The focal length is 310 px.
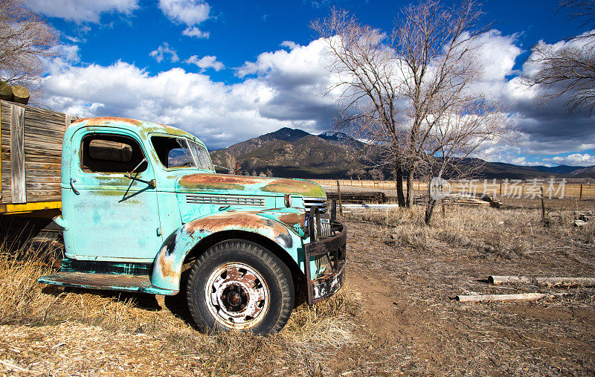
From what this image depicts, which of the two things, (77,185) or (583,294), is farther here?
(583,294)

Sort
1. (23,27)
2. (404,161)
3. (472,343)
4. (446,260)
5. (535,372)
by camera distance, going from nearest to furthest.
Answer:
1. (535,372)
2. (472,343)
3. (446,260)
4. (404,161)
5. (23,27)

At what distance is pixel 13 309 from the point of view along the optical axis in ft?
10.1

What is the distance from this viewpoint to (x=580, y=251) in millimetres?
7293

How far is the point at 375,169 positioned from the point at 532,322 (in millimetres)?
9142

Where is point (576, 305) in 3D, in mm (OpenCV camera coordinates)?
(3710, 1555, 4164)

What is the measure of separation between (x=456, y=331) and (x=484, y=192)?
31.2 m

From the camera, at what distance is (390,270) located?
5.95 metres

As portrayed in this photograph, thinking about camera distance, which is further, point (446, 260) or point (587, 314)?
point (446, 260)

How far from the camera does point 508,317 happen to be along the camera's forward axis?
3797 mm

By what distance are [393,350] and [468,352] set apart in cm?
73

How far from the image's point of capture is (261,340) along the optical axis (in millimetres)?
2920

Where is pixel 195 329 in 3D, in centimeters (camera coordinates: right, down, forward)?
(-106, 148, 328)

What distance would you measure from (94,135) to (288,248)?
2.61 metres

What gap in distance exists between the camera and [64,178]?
3463 millimetres

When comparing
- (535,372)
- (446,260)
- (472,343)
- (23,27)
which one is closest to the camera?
(535,372)

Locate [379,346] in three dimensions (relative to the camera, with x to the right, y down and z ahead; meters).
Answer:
(0.83, 1.60, 3.15)

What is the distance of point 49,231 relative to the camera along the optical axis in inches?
156

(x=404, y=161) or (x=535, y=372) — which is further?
(x=404, y=161)

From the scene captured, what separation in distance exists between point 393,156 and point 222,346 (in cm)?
1057

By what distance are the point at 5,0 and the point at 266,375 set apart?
20.0 meters

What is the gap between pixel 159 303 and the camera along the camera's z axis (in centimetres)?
387

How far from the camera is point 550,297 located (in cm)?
438
